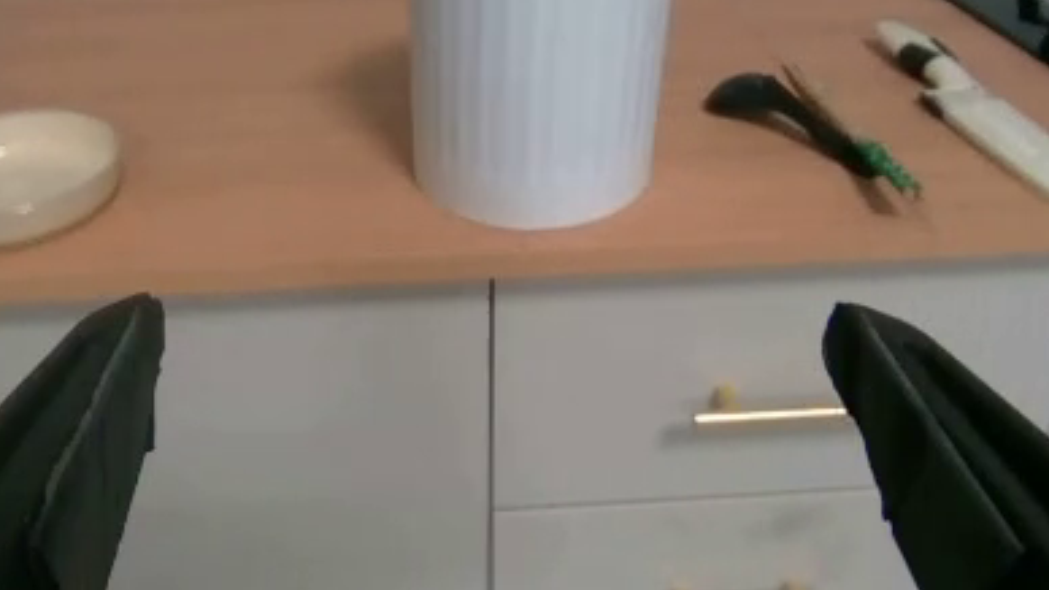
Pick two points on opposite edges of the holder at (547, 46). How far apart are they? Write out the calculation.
Physical size ≈ 12.6 cm
Edges: (412, 46), (666, 46)
Apparent size = 666 - 412 = 254 px
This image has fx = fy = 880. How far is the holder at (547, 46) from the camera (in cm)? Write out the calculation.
Depth = focal length × physical size / apparent size = 880 × 12.6 / 254 = 43.7 cm
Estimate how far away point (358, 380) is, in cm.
51.2
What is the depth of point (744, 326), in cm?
50.6
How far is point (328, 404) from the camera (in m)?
0.524
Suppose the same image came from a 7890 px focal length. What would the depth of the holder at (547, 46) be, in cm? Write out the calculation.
Depth = focal length × physical size / apparent size = 7890 × 12.6 / 254 = 391.4 cm
